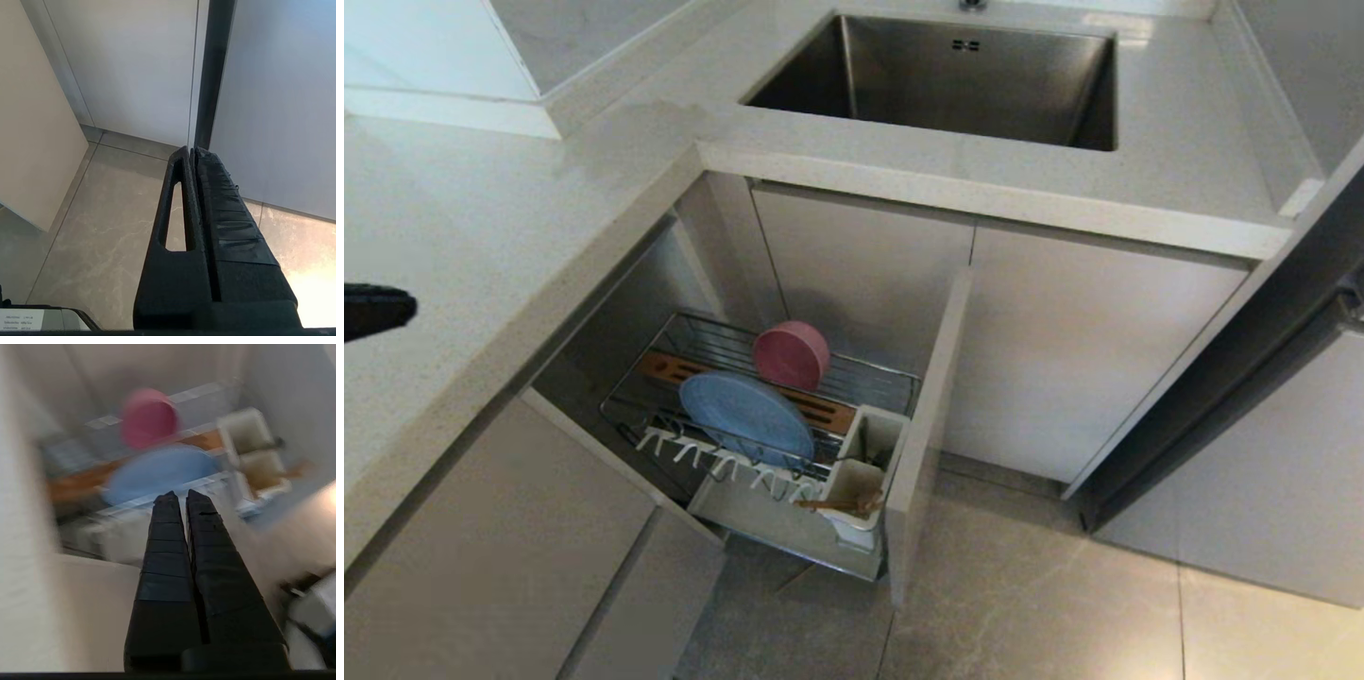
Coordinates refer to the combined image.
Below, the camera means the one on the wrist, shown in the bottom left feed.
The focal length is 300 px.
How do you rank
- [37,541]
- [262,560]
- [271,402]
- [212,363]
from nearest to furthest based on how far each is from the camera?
[37,541]
[271,402]
[212,363]
[262,560]

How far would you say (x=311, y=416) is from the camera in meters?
0.41

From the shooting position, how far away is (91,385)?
0.64m

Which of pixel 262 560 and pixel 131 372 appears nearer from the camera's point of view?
pixel 131 372

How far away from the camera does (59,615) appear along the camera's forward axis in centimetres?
22.8

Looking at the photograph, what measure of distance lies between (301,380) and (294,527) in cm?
76.8

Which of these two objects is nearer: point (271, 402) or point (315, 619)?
point (271, 402)

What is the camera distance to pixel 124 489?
1.754 ft

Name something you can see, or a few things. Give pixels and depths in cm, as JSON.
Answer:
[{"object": "plate", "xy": [162, 472], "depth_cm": 52.6}]

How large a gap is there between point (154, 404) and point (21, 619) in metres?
0.42

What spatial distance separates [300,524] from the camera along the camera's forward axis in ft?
3.60

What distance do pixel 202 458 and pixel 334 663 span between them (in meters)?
0.66

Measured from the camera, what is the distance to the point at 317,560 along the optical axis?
42.33 inches

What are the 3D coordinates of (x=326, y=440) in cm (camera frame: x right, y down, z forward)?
(20.4, -9.2, 40.3)

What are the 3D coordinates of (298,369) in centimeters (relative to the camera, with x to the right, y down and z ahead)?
(17.2, -19.0, 41.4)

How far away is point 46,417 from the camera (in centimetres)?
56.1

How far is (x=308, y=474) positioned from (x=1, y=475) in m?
0.42

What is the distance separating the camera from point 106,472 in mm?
566
